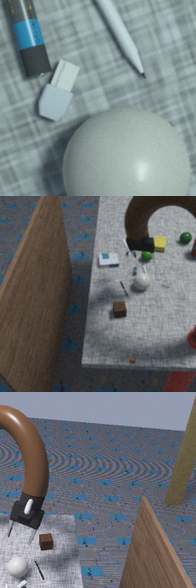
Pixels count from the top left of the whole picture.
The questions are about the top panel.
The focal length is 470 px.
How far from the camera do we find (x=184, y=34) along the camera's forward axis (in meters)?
0.282

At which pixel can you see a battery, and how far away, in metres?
[26,29], 0.256 metres

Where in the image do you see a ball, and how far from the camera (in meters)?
[126, 171], 0.215 meters

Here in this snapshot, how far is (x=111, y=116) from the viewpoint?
0.764 ft

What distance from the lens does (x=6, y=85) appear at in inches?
10.64

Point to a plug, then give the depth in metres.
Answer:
(58,92), 0.263 metres

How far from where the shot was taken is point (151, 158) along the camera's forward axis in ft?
0.713

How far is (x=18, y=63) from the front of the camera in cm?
27.1

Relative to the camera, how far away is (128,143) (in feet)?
0.719
